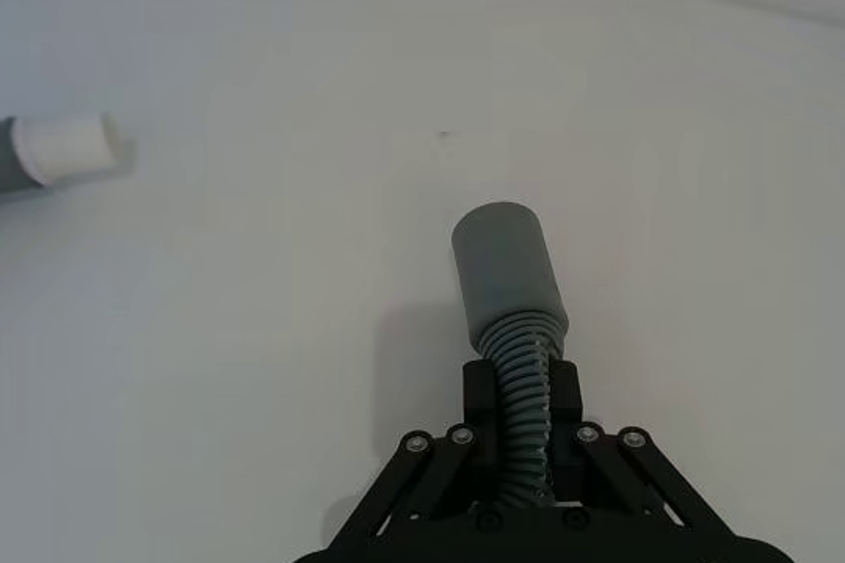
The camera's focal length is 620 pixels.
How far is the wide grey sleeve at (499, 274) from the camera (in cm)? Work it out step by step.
True span ≈ 2.7 cm
Opposite edges: (460, 282), (551, 264)
Span in the image = √((551 - 460)² + (282 - 264)²) = 93 px
Depth = focal length · true span / span in the image = 620 · 2.7 / 93 = 18.0 cm
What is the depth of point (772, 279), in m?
0.193
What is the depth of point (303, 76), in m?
0.247
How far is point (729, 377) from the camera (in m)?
0.174
